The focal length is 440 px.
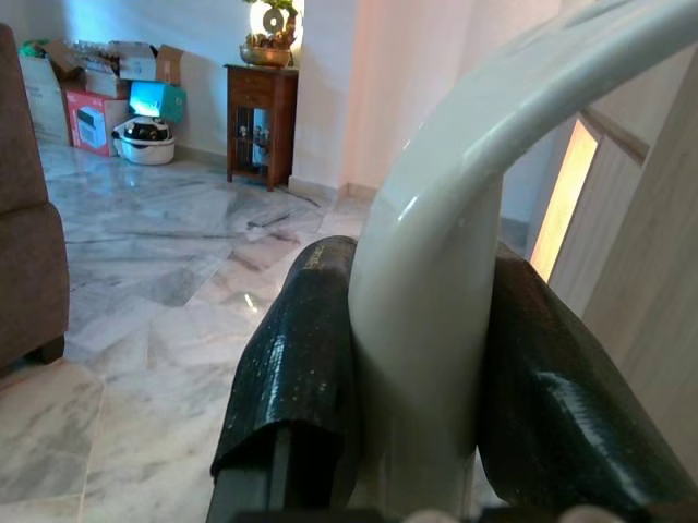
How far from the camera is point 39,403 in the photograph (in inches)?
40.01

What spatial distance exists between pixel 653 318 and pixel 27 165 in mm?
1133

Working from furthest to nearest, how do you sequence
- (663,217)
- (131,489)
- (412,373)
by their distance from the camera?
(131,489) → (663,217) → (412,373)

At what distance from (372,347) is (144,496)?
39.29 inches

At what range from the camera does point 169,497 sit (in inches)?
33.78

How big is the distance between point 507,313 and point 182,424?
1.096 metres

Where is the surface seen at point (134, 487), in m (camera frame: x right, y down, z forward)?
(-0.423, 0.455, 0.868)

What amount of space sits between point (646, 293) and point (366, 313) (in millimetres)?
607

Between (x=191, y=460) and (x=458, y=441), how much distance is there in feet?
3.331

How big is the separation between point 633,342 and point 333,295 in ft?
2.064

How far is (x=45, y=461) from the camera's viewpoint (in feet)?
2.941

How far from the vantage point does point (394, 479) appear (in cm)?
7.0

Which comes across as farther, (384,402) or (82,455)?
(82,455)

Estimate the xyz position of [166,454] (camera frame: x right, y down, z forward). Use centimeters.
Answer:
(-38.9, 42.1, 93.5)

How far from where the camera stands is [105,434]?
964 millimetres

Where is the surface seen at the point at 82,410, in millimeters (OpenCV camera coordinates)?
(-614, 353, 1012)

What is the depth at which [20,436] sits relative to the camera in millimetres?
938

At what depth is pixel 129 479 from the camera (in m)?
0.880

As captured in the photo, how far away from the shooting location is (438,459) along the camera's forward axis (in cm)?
6.9

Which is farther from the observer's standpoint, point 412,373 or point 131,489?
point 131,489

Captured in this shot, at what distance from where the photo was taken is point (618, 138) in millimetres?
794

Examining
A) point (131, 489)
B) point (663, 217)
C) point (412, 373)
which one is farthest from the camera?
point (131, 489)

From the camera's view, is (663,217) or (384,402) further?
(663,217)
